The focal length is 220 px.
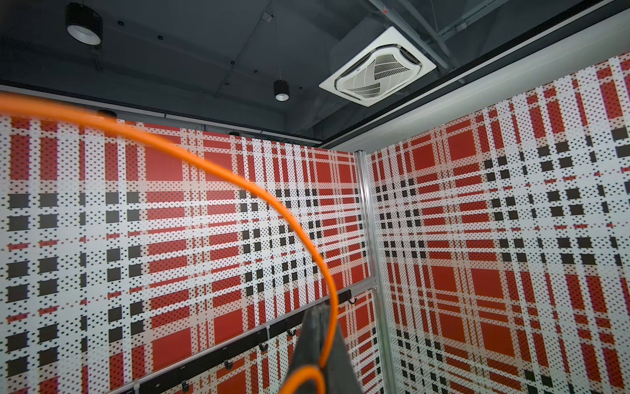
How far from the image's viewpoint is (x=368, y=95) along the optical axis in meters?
2.836

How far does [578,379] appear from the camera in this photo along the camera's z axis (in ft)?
1.641

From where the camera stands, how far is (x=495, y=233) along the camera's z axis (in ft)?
1.994

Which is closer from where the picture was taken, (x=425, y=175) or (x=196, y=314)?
(x=196, y=314)

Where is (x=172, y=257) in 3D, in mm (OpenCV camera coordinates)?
(-316, 127, 477)

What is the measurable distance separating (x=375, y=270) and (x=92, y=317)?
0.800m

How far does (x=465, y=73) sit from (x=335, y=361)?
309.7cm

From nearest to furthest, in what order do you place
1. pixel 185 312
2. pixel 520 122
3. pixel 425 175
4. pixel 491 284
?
pixel 185 312
pixel 520 122
pixel 491 284
pixel 425 175

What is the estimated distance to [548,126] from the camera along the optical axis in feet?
1.726

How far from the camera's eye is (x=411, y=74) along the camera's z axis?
251.4 cm

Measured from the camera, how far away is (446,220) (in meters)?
0.700

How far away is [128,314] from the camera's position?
1.385 feet

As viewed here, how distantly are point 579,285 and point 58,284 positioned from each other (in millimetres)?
1033

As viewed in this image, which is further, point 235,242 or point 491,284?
point 491,284

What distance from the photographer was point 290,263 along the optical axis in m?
0.665

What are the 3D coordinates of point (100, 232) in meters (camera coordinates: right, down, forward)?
(-0.406, 0.066, 0.410)

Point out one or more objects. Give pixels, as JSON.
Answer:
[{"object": "orange cable", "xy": [238, 181]}]

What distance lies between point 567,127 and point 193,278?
0.907 m
